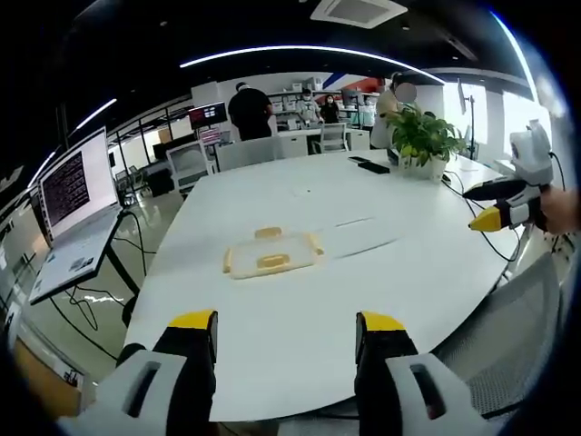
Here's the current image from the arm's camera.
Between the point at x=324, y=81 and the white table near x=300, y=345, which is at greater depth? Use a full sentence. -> Between the point at x=324, y=81 and the white table near x=300, y=345, the greater distance from the camera belongs to the point at x=324, y=81.
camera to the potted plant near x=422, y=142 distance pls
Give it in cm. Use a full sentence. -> From where the picture was taken, the potted plant near x=422, y=142 is about 60.5 centimeters away.
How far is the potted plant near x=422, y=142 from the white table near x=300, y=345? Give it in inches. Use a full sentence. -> Measured point to point, the potted plant near x=422, y=142 and the white table near x=300, y=345 are 33.2 inches apart.
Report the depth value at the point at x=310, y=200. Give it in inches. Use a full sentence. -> The camera sees the point at x=310, y=200 at a depth of 23.6 inches.
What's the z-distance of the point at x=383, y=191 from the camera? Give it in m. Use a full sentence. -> The camera is separated from the point at x=383, y=191 by 0.613 meters.
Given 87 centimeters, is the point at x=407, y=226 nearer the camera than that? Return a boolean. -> True
